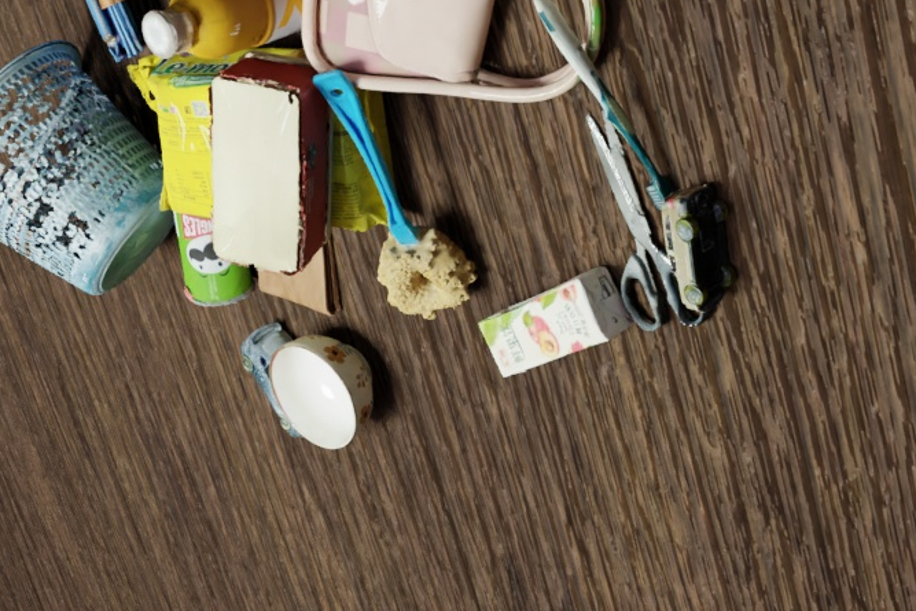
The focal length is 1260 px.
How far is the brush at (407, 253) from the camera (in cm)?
102.9
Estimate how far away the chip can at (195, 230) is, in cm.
123.5
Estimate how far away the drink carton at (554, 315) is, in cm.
100.8
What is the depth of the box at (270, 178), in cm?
101.9
